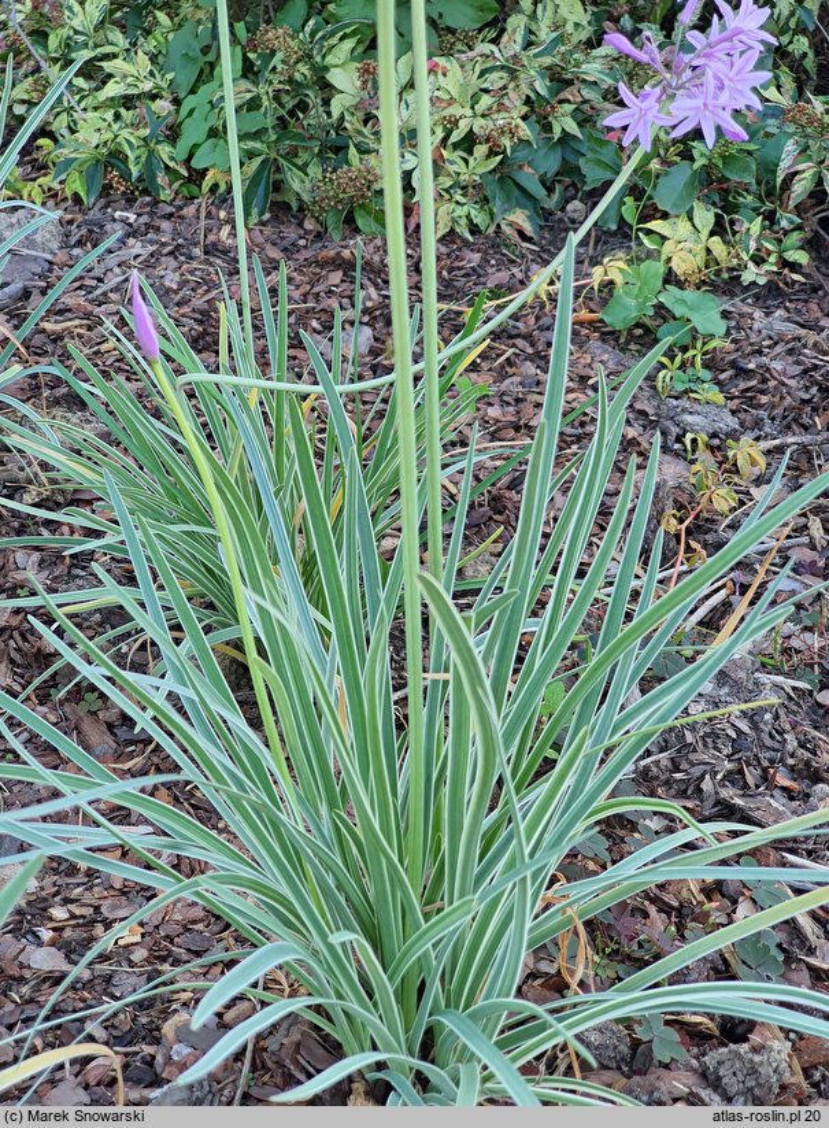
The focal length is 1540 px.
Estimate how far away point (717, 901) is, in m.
0.827
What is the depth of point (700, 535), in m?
1.075
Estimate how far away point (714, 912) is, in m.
0.818
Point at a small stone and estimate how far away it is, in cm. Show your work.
Pixel: (748, 1072)
Edges: (704, 1075), (789, 1068)
Size in the image = sqrt((789 - 704)^2 + (1075 - 1068)^2) = 85 px
Real size ≈ 4.0 cm
Distance = focal length * real size / size in the image = 1540 * 4.0 / 85 = 72.5 cm
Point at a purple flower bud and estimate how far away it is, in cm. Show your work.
Pixel: (144, 324)
Edges: (133, 270), (154, 362)
Size in the image = sqrt((154 - 133)^2 + (362 - 270)^2) = 94 px
Real size ≈ 3.6 cm
Distance = focal length * real size / size in the image = 1540 * 3.6 / 94 = 59.0 cm
